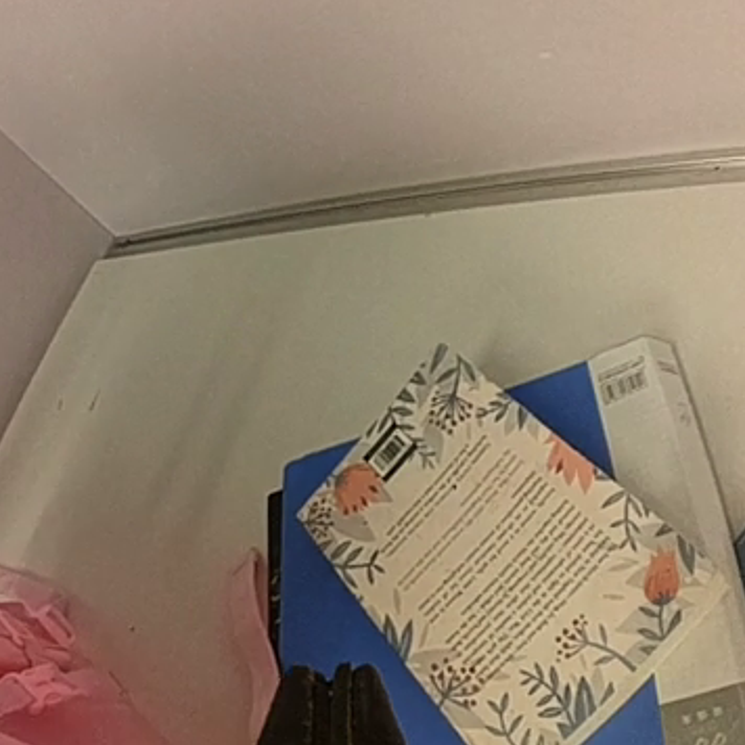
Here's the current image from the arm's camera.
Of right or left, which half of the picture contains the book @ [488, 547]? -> right
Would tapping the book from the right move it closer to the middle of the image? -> yes
